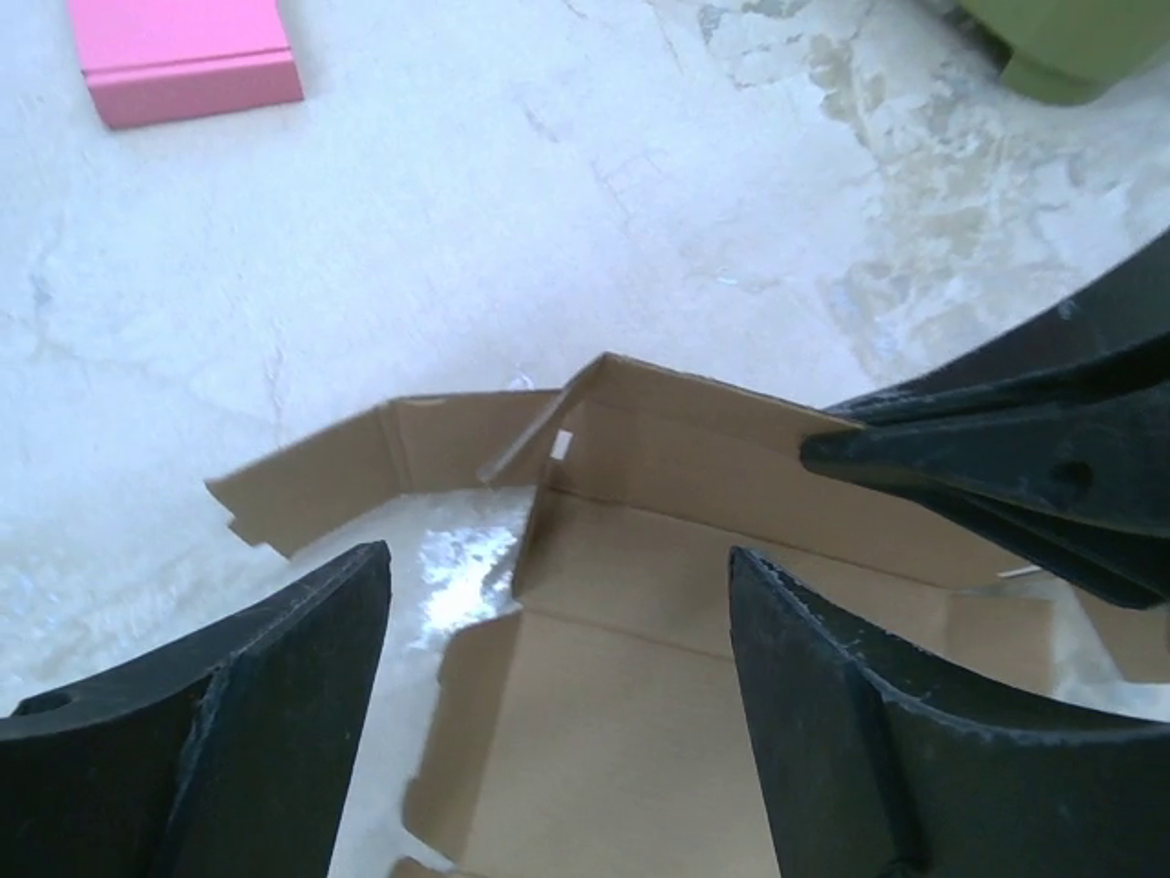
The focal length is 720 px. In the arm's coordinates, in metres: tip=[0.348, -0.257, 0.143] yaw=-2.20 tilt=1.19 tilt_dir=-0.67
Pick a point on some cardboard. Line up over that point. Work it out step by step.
Cardboard: at (591, 754)
Going straight down, the gripper lands at: (534, 625)
Gap right in the picture ≈ 0.022 m
Gap up in the picture ≈ -0.046 m
Picture right, in the arm's axes = (cos(yaw), sin(yaw)) = (cos(-2.20), sin(-2.20)) = (-0.589, -0.808)
Picture up, in the arm's axes = (-sin(yaw), cos(yaw)) = (0.808, -0.589)
Move = gap right · picture right + gap up · picture up = 0.022 · (-0.589, -0.808) + (-0.046) · (0.808, -0.589) = (-0.050, 0.009) m
Target = tip + move = (0.348, -0.257) + (-0.050, 0.009) = (0.298, -0.248) m
Distance to move = √((-0.050)² + 0.009²) = 0.051 m
Lined up before the move (within 0.02 m)? 0.051 ≥ 0.02, so no
